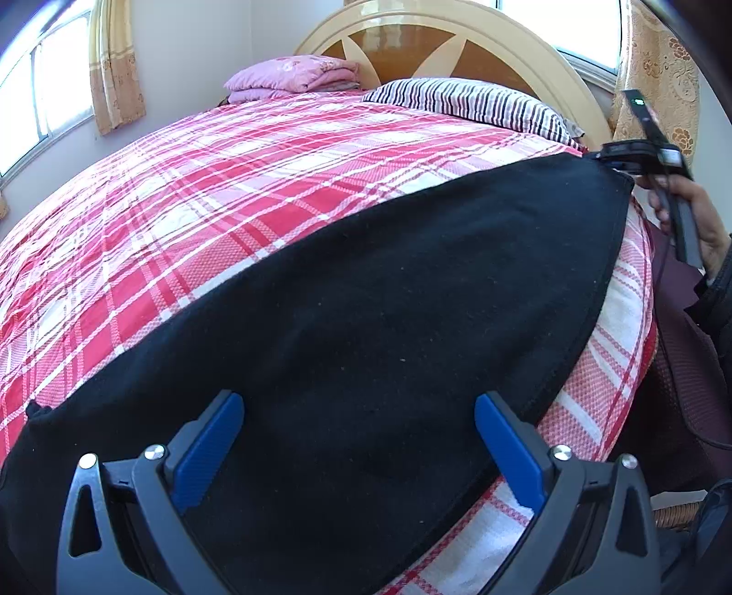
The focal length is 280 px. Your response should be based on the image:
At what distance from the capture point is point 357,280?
0.14 meters

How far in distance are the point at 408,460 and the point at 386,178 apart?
21.3 centimetres

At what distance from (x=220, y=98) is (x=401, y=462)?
2419 mm

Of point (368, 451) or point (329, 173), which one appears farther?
point (329, 173)

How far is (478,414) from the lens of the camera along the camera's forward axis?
9.8 centimetres

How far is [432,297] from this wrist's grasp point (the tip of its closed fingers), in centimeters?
5.5

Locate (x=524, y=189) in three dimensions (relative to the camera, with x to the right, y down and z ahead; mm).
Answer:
(136, -100, 184)

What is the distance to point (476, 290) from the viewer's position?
0.434 ft

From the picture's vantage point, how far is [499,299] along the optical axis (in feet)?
0.42

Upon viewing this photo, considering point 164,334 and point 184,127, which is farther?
point 184,127

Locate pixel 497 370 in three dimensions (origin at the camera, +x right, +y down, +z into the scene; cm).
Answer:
(6.1, 2.5, 11.0)

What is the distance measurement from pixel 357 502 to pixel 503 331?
0.10 meters

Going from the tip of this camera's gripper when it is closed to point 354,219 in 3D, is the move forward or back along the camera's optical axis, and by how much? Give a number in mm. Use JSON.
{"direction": "forward", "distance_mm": 24}

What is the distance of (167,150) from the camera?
434 millimetres

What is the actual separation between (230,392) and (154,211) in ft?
0.86

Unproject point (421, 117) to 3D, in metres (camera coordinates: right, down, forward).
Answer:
(0.145, -0.439, 0.511)

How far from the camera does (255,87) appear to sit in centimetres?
87.5

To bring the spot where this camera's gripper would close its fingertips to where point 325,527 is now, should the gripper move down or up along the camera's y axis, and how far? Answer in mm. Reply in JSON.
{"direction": "down", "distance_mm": 43}

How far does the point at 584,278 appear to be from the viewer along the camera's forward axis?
0.13 m

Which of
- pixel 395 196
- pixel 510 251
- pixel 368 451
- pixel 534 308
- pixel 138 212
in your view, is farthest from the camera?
pixel 138 212

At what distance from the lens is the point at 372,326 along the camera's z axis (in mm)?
123

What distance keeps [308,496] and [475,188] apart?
0.21 metres

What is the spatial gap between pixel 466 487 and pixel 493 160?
12.36 inches

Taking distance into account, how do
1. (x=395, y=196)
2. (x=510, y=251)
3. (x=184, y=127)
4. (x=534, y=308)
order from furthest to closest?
(x=184, y=127), (x=395, y=196), (x=510, y=251), (x=534, y=308)

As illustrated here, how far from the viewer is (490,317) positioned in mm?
123

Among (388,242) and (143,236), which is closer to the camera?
(388,242)

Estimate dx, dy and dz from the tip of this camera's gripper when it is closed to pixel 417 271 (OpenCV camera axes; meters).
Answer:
(0.031, -0.056, 0.009)
